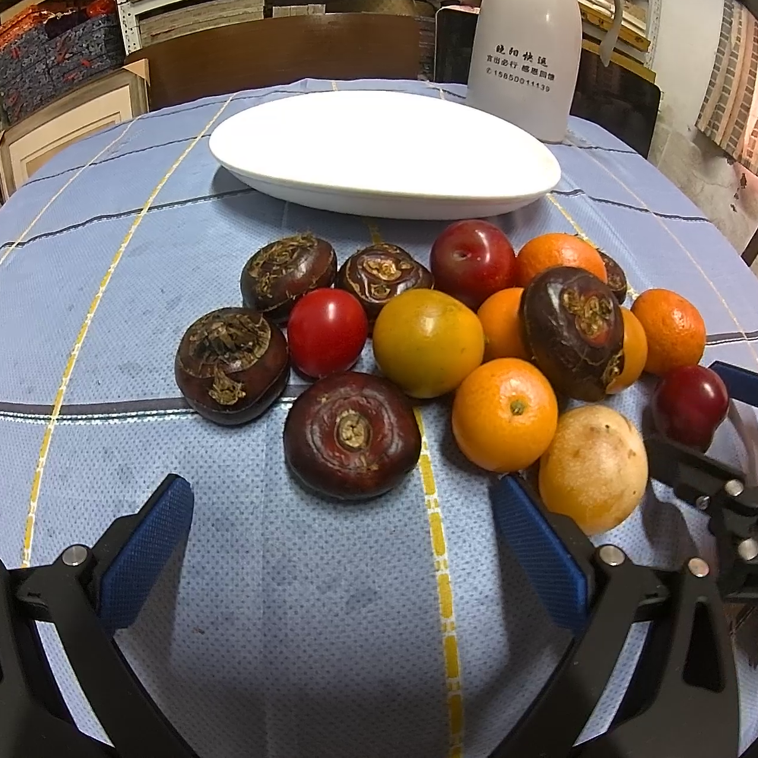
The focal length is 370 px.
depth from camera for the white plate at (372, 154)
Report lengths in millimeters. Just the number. 247
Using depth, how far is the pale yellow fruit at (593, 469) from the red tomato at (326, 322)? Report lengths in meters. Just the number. 0.10
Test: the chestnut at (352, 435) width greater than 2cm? yes
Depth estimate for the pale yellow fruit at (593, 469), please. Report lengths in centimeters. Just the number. 9
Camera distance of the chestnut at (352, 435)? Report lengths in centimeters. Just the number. 10
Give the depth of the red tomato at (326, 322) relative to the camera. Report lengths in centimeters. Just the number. 12
